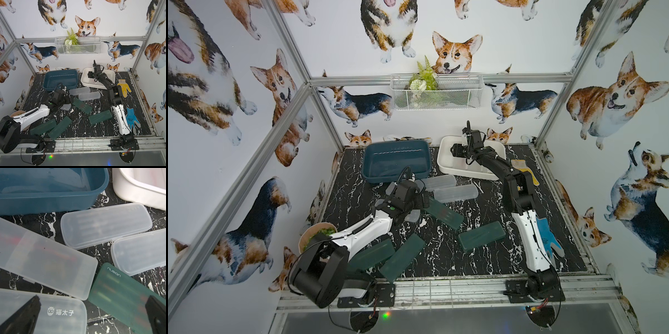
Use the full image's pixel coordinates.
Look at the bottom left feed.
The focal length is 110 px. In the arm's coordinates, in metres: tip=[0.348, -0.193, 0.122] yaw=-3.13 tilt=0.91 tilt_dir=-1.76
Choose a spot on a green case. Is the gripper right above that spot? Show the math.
Green case: at (119, 297)
Spot straight below the gripper: (80, 296)
Gap right in the image ≈ 0.067 m
Gap up in the image ≈ -0.002 m
Image right, in the arm's axes = (cos(yaw), sin(yaw)) = (cos(-3.13), sin(-3.13)) = (-1.000, -0.012)
Image up, in the arm's axes = (-sin(yaw), cos(yaw)) = (0.012, -1.000)
Move = gap right * image right + gap up * image up = 0.067 * (-1.000, -0.012) + (-0.002) * (0.012, -1.000) = (-0.067, 0.001) m
Target = tip + move = (0.348, -0.193) + (-0.067, 0.001) = (0.281, -0.192) m
Distance to move = sqrt((-0.067)^2 + 0.001^2) = 0.067 m
Lined up (within 0.02 m)? 0.067 >= 0.02, so no
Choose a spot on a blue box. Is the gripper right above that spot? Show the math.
Blue box: at (17, 199)
Spot straight below the gripper: (80, 296)
Gap right in the image ≈ -0.106 m
Gap up in the image ≈ 0.124 m
Image right, in the arm's axes = (cos(yaw), sin(yaw)) = (cos(-3.13), sin(-3.13)) = (-1.000, -0.012)
Image up, in the arm's axes = (-sin(yaw), cos(yaw)) = (0.012, -1.000)
Move = gap right * image right + gap up * image up = -0.106 * (-1.000, -0.012) + 0.124 * (0.012, -1.000) = (0.107, -0.123) m
Target = tip + move = (0.348, -0.193) + (0.107, -0.123) = (0.455, -0.316) m
Distance to move = sqrt(0.107^2 + (-0.123)^2) = 0.163 m
Lined up (within 0.02 m)? 0.163 >= 0.02, so no
